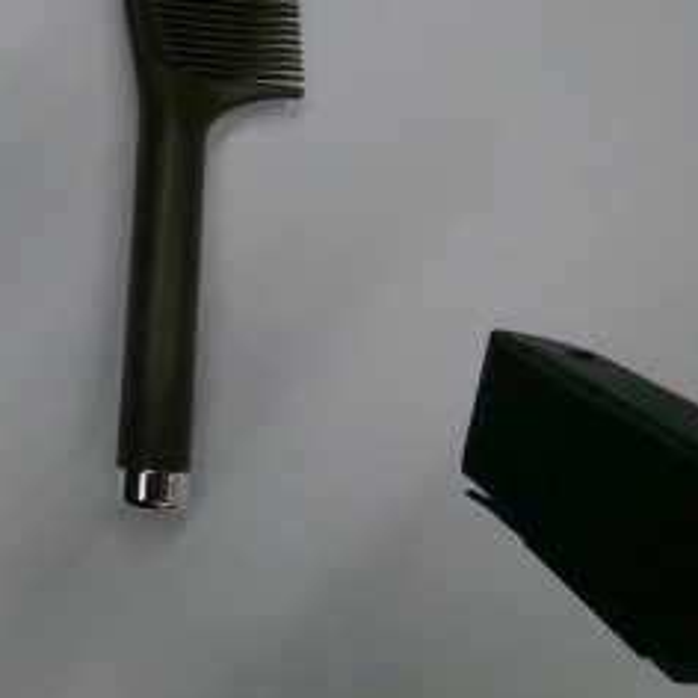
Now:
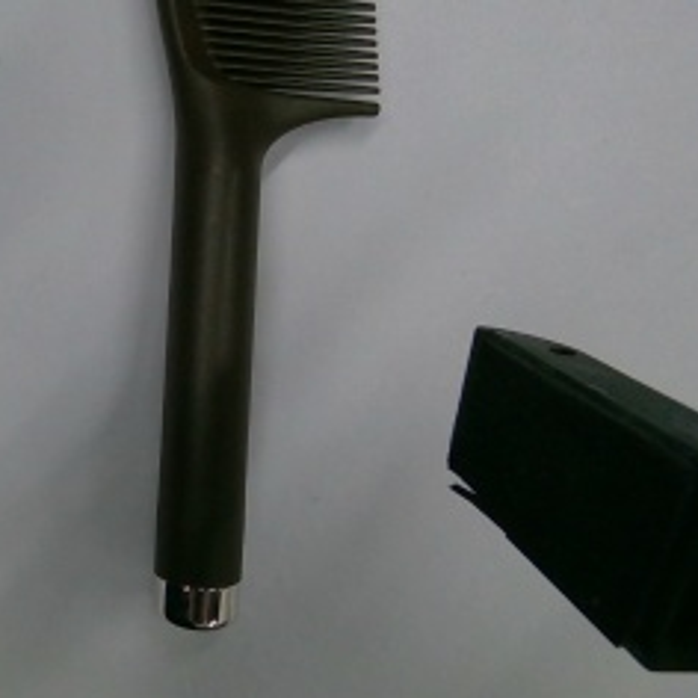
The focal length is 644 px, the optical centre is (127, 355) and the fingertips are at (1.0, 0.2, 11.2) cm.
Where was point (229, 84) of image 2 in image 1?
[179, 72]
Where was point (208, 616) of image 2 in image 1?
[164, 497]
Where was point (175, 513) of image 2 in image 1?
[135, 409]
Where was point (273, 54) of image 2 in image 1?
[215, 49]
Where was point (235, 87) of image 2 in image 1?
[184, 74]
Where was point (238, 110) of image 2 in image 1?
[185, 92]
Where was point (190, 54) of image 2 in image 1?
[149, 48]
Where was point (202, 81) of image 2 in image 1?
[159, 70]
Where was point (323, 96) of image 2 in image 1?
[256, 82]
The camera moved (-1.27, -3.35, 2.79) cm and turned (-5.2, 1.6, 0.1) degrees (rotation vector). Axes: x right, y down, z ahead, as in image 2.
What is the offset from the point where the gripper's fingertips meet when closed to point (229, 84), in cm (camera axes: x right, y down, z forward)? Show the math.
Same point in image 1: (179, 72)
Lens distortion: small
With the camera's turn undone = (179, 72) rotated by (5.2, -1.6, -0.1) degrees = (162, 0)
Shift in y = 0 − 84 = -84 px
Pixels from centre = 0 − 355 = -355 px
Depth = (focal length × move down − pixels from centre × move ahead) / shift = (644 × (-3.35) − (-355) × 2.79) / (-84) = (-2157.4 − (-990.45)) / (-84) = -1166.95 / (-84) = 13.9 cm
Right of the camera = (x − centre x) × depth / focal length = (229 − 127) × 13.9 / 644 = 2.2 cm
Down from the camera = (y − centre y) × depth / focal length = (84 − 355) × 13.9 / 644 = -5.8 cm
From the fingertips = (right, down, depth) − fingertips = (2.2, -5.8, 13.9) − (1.0, 0.2, 11.2) = (1.2, -6.0, 2.7) cm
Would closing now pinch that exact spot? no
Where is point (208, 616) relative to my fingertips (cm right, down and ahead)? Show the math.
Same point in image 1: (164, 497)
Lens distortion: small
With the camera's turn undone = (164, 497) rotated by (5.2, -1.6, -0.1) degrees = (146, 437)
Shift in y = 437 − 616 = -179 px
Pixels from centre = 437 − 355 = 82 px
Depth = (focal length × move down − pixels from centre × move ahead) / shift = (644 × (-3.35) − 82 × 2.79) / (-179) = (-2157.4 − 228.78) / (-179) = -2386.18 / (-179) = 13.3 cm
Right of the camera = (x − centre x) × depth / focal length = (208 − 127) × 13.3 / 644 = 1.7 cm
Down from the camera = (y − centre y) × depth / focal length = (616 − 355) × 13.3 / 644 = 5.4 cm
From the fingertips = (right, down, depth) − fingertips = (1.7, 5.4, 13.3) − (1.0, 0.2, 11.2) = (0.7, 5.2, 2.1) cm
Would closing now pinch that exact spot? no
